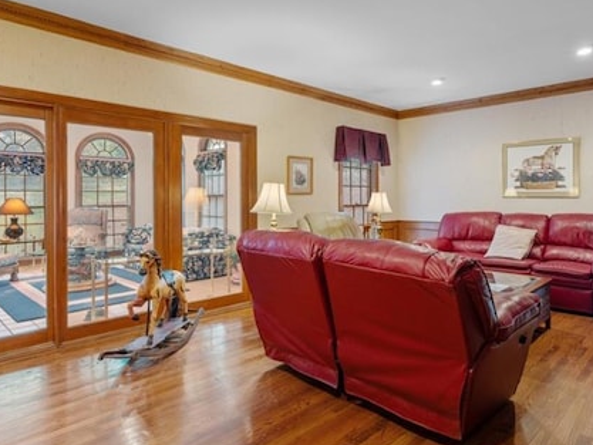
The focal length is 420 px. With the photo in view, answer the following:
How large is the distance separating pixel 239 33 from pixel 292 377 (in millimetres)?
2832

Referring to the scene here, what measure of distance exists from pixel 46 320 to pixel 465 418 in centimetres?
329

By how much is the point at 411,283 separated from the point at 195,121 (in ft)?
10.5

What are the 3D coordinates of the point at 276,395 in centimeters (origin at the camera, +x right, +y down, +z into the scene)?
(-11, 107, 269)

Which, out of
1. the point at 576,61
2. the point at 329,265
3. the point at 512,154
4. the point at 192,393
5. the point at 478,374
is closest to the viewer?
the point at 478,374

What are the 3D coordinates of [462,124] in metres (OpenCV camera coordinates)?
(2.50, -1.47, 5.88)

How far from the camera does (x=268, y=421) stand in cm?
240

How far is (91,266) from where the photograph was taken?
12.9 feet

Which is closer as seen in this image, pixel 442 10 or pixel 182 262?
pixel 442 10

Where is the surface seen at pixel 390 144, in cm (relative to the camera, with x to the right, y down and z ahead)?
(155, -128, 660)

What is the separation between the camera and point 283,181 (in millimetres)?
5171

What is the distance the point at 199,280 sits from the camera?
4627mm

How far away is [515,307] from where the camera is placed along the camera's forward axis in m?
2.06

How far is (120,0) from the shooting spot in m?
3.12

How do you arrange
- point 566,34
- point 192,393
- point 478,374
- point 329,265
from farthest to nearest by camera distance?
point 566,34
point 192,393
point 329,265
point 478,374

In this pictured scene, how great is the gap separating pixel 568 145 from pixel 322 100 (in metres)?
3.24

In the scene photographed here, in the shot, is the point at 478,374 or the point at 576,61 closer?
the point at 478,374

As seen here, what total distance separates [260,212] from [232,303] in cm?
110

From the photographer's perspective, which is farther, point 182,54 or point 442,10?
point 182,54

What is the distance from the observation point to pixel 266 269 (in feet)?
8.92

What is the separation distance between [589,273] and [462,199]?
2.29 metres

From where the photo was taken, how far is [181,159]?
14.1 ft

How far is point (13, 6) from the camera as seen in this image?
10.7 ft
